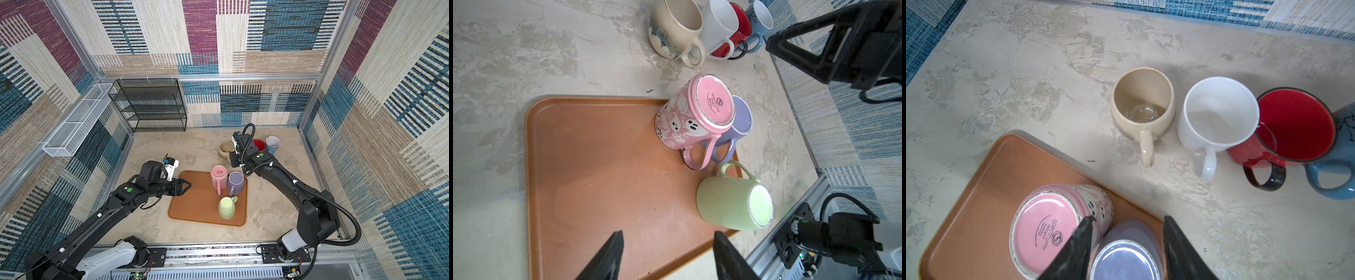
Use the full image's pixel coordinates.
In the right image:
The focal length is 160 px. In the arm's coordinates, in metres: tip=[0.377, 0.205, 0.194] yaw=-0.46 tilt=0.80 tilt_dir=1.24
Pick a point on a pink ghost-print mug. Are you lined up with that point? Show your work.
Pink ghost-print mug: pixel (1049, 228)
Going straight down, the gripper lands at: (1139, 207)
Offset right in the picture ≈ -0.086 m
Offset up in the picture ≈ -0.011 m
Picture right, in the arm's axes = (cos(yaw), sin(yaw)) = (cos(-0.46), sin(-0.46)) = (0.896, -0.444)
Picture up, in the arm's axes = (-sin(yaw), cos(yaw)) = (0.444, 0.896)
Move = offset right * picture right + offset up * picture up = -0.086 * (0.896, -0.444) + (-0.011) * (0.444, 0.896) = (-0.082, 0.028) m
New position = tip + move = (0.377, 0.205) + (-0.082, 0.028) = (0.295, 0.233) m
Distance to move = sqrt((-0.082)^2 + 0.028^2) = 0.087 m
Lined up (within 0.02 m)? 0.087 >= 0.02, so no
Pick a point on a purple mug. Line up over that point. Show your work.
Purple mug: pixel (1130, 252)
Going straight down, the gripper lands at: (1139, 207)
Offset right in the picture ≈ -0.008 m
Offset up in the picture ≈ -0.036 m
Picture right, in the arm's axes = (cos(yaw), sin(yaw)) = (cos(-0.46), sin(-0.46)) = (0.896, -0.444)
Picture up, in the arm's axes = (-sin(yaw), cos(yaw)) = (0.444, 0.896)
Move = offset right * picture right + offset up * picture up = -0.008 * (0.896, -0.444) + (-0.036) * (0.444, 0.896) = (-0.023, -0.029) m
New position = tip + move = (0.377, 0.205) + (-0.023, -0.029) = (0.354, 0.176) m
Distance to move = sqrt((-0.023)^2 + (-0.029)^2) = 0.037 m
Lined up before the move (within 0.02 m)? 0.037 >= 0.02, so no
